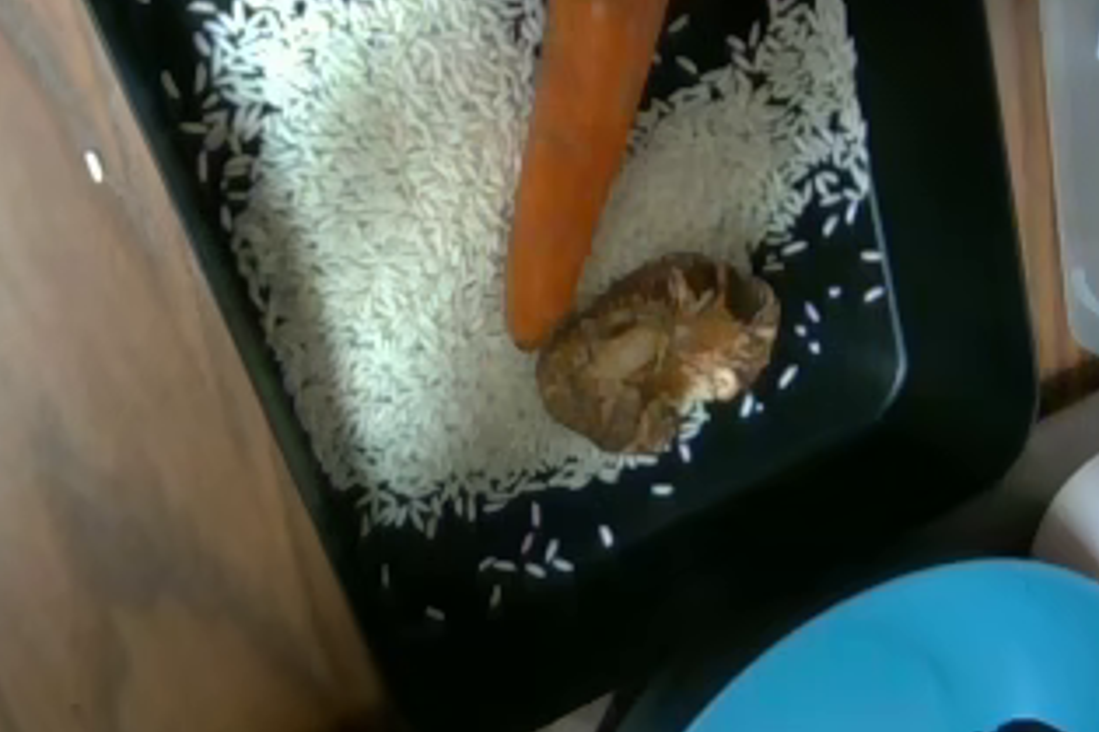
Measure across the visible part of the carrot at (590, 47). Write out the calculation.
Real span ≈ 2.3 cm
Edges: (546, 40), (649, 57)
Apparent span = √((649 − 546)² + (57 − 40)²) = 104 px
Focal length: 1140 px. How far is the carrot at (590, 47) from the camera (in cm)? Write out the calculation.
Depth = focal length × real span / apparent span = 1140 × 2.3 / 104 = 25.2 cm
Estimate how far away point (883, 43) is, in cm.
28.7
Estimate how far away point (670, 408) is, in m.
0.286
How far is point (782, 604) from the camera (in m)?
0.304
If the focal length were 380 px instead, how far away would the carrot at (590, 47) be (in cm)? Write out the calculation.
Depth = focal length × real span / apparent span = 380 × 2.3 / 104 = 8.4 cm
